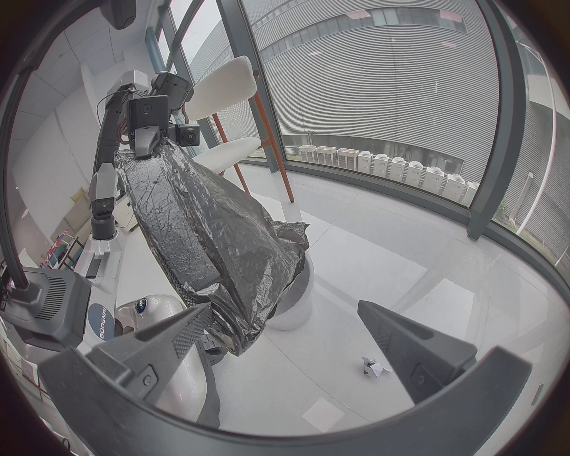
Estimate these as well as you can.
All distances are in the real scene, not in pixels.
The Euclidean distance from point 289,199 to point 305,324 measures 716 mm.
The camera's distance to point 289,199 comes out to 959 mm.
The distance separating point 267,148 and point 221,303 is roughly 1320 mm.
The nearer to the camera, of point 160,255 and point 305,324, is point 160,255.
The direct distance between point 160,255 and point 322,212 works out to 777 mm.
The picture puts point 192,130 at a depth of 165 mm.
